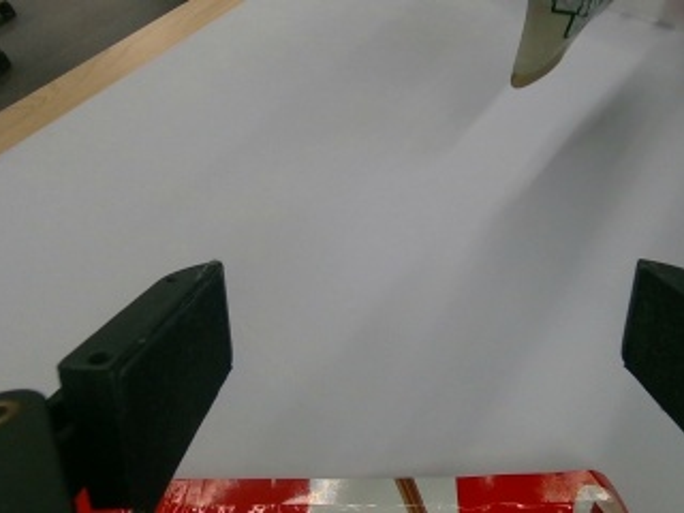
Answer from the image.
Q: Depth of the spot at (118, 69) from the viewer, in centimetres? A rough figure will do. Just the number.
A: 42
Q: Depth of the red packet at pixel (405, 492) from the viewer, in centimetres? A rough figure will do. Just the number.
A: 18
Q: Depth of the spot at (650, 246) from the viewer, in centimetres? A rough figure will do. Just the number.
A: 23
